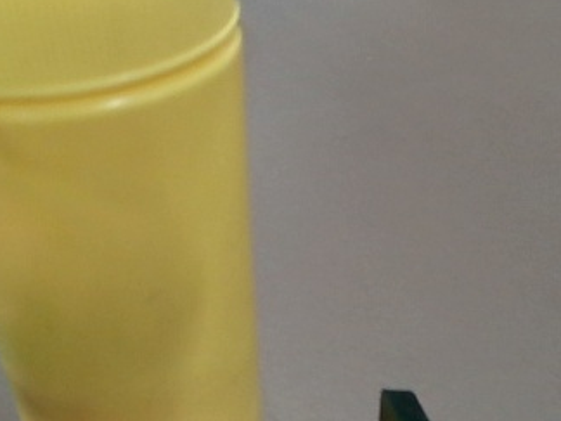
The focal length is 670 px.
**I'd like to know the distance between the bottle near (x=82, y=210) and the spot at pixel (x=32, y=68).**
26 millimeters

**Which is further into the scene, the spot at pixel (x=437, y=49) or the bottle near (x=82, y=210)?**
the spot at pixel (x=437, y=49)

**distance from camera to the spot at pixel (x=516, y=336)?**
253 millimeters

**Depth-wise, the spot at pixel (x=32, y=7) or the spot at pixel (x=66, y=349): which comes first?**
the spot at pixel (x=32, y=7)

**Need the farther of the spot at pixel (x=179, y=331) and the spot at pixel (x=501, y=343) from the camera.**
the spot at pixel (x=501, y=343)

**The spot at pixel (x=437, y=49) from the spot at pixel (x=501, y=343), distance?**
279 millimeters

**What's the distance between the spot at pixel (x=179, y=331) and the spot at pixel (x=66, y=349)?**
22 millimeters

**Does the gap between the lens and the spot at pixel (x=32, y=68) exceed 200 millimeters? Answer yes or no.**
no

